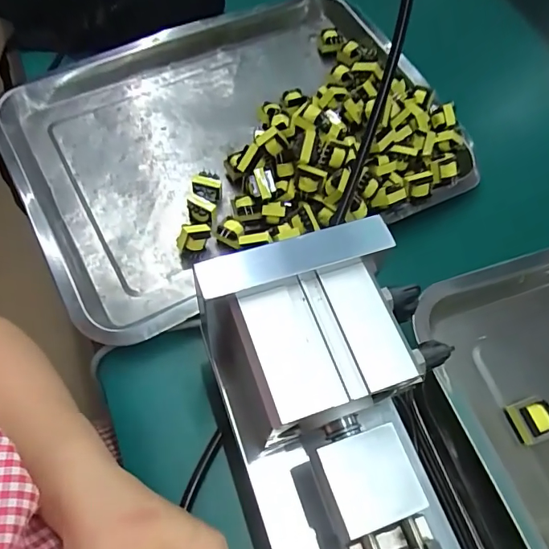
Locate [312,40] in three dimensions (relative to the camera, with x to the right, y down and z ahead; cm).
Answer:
(4.0, -25.0, 49.6)

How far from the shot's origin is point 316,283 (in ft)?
0.74

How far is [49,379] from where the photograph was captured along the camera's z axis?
0.29 m

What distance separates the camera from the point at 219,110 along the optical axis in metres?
0.46

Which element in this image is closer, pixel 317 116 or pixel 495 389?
pixel 495 389

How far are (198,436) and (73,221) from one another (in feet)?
0.67

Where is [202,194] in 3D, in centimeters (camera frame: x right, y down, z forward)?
(-6.1, -6.8, 38.5)

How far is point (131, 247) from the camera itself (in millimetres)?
370

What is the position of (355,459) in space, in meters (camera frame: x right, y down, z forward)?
(0.038, 0.086, 0.207)

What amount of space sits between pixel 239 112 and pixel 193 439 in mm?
306

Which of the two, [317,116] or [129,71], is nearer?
[317,116]

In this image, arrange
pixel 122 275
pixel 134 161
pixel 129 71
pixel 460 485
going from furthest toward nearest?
pixel 129 71, pixel 134 161, pixel 122 275, pixel 460 485

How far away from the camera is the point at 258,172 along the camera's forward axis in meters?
0.36

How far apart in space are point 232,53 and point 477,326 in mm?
358

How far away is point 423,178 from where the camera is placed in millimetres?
383

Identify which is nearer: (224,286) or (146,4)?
(224,286)

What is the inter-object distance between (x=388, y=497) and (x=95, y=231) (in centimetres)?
29.7

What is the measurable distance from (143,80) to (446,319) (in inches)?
14.41

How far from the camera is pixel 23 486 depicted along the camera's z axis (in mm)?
213

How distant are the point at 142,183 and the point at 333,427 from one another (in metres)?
0.28

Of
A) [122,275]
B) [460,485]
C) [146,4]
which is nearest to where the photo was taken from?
[460,485]

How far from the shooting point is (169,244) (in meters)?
0.37

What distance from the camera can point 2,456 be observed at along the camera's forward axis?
0.21 m
